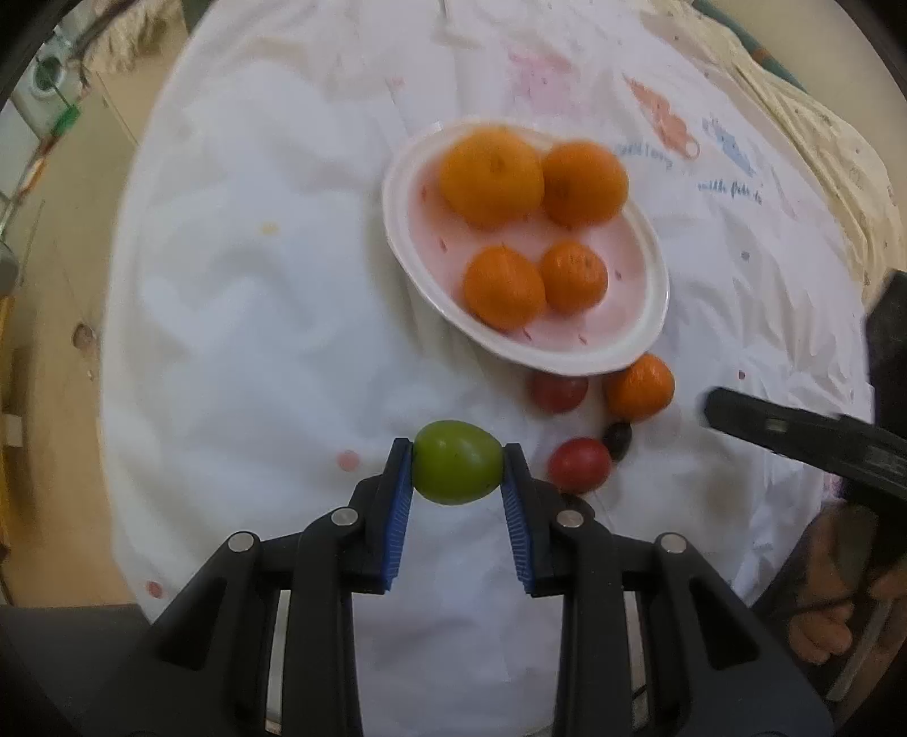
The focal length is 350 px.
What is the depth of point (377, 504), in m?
0.085
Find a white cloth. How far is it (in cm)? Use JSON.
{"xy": [269, 339], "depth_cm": 15.1}
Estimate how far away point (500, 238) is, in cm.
21.2
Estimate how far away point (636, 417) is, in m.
0.180
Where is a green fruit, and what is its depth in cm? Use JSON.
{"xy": [458, 461], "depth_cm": 10.8}
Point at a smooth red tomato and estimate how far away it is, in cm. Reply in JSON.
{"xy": [581, 464], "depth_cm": 16.4}
